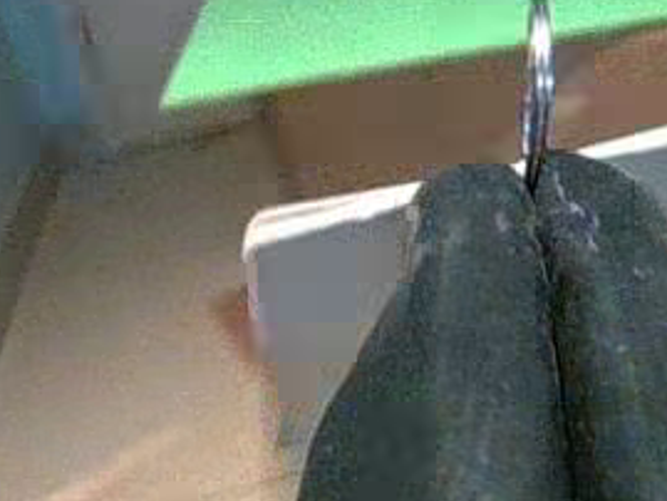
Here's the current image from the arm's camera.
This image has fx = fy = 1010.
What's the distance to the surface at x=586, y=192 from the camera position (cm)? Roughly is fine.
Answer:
It's about 8 cm away.
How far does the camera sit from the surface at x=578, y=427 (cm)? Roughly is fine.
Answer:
That's 6 cm.
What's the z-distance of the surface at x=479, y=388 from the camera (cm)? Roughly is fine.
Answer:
Depth: 6 cm.
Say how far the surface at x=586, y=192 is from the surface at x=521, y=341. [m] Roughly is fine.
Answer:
Approximately 0.02 m.
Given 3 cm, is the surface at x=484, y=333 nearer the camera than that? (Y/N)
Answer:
N
